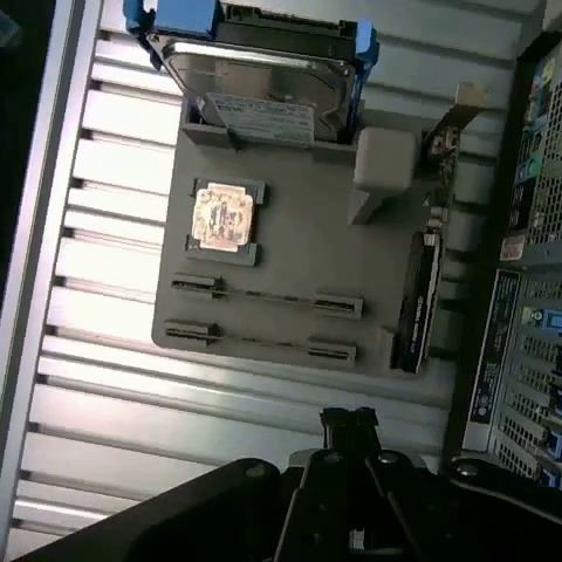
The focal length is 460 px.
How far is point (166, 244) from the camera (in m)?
0.361
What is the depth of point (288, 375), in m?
0.369
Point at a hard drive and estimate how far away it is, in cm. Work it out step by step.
Position in the image: (264, 75)
Edge pixels: (151, 58), (361, 87)
Span in pixels = sqrt((361 - 151)^2 + (87 - 58)^2) = 212 px
Physical span: about 10.9 cm
Distance = focal length * physical span / span in pixels = 460 * 10.9 / 212 = 23.7 cm
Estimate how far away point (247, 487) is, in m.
0.093
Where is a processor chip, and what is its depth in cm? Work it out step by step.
Position in the image: (223, 211)
Edge pixels: (218, 249), (226, 184)
Span in pixels = sqrt((226 - 218)^2 + (249 - 184)^2) = 65 px
Physical span: about 4.9 cm
Distance = focal length * physical span / span in pixels = 460 * 4.9 / 65 = 34.7 cm
